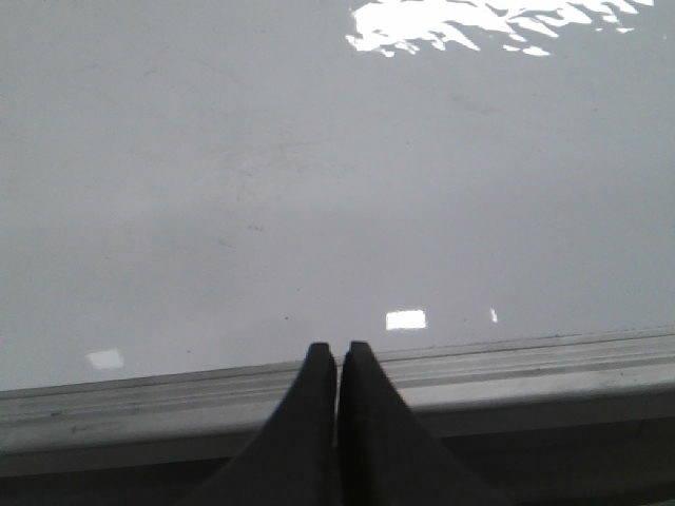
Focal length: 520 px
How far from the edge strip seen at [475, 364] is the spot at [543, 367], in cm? Approximately 2.2 cm
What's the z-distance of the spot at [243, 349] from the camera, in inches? Approximately 6.8 in
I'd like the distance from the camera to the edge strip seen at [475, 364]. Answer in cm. Approximately 17.2 cm
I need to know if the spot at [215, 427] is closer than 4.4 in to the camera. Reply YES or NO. NO
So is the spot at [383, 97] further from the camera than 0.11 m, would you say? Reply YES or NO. YES
